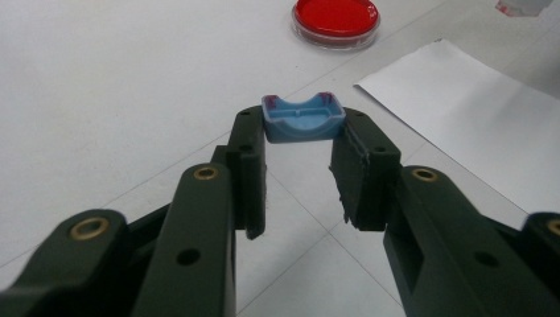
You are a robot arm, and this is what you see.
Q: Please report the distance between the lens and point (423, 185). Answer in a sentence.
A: In this image, the depth of point (423, 185) is roughly 2.9 in.
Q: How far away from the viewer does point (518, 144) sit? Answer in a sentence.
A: The estimated depth of point (518, 144) from the camera is 7.4 in.
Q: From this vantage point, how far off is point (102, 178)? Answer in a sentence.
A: The estimated depth of point (102, 178) from the camera is 6.5 in.
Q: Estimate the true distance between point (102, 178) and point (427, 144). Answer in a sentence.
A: The 3D distance between point (102, 178) and point (427, 144) comes to 8.0 in.
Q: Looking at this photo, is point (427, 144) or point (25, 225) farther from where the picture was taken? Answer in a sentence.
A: Between point (427, 144) and point (25, 225), the more distant from the lens is point (427, 144).
